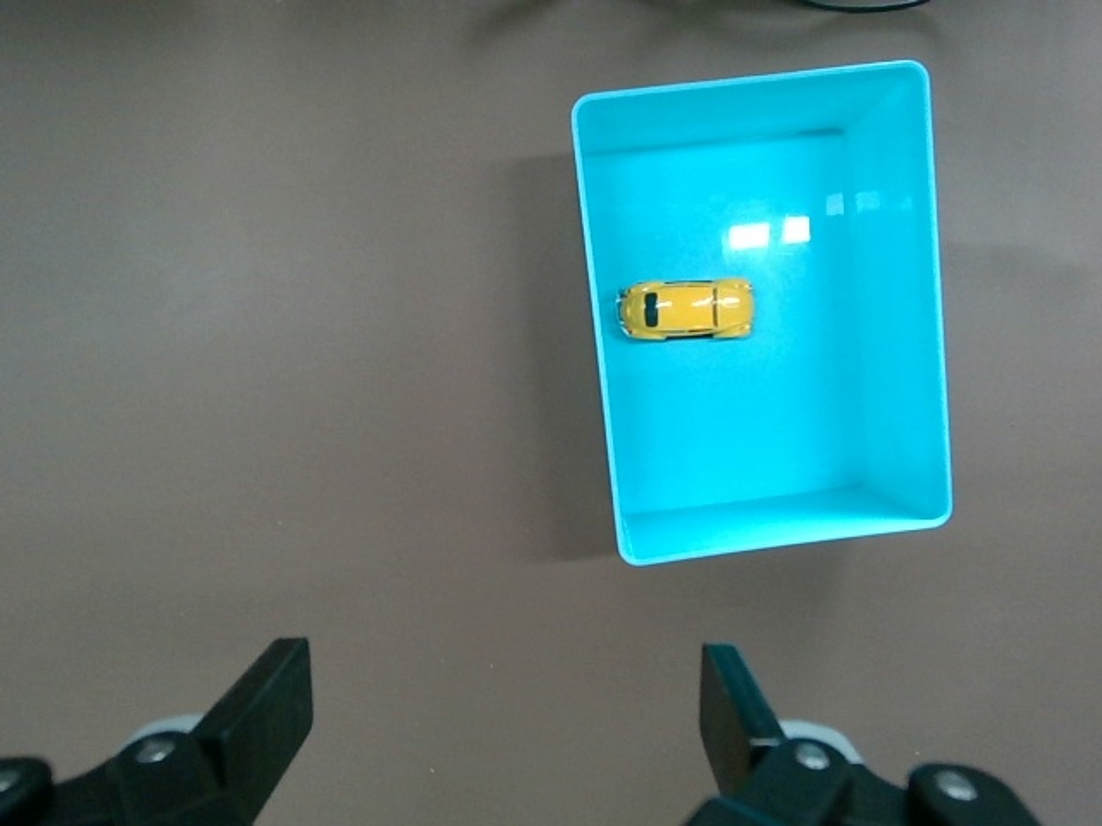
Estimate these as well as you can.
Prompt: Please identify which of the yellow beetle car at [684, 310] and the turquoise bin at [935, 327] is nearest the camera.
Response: The turquoise bin.

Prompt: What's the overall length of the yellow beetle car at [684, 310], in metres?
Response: About 0.103m.

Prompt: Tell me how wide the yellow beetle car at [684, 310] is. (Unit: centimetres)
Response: About 4.2cm, judging by the image.

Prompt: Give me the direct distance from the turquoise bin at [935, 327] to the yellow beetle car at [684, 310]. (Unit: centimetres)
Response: About 17.2cm apart.

